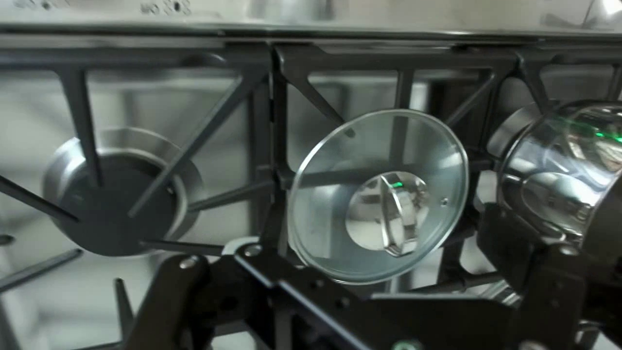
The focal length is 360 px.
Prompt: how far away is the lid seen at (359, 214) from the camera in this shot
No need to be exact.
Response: 318 millimeters

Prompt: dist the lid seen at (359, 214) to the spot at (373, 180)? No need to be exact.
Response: 34 millimeters

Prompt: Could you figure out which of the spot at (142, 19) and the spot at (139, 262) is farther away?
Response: the spot at (139, 262)

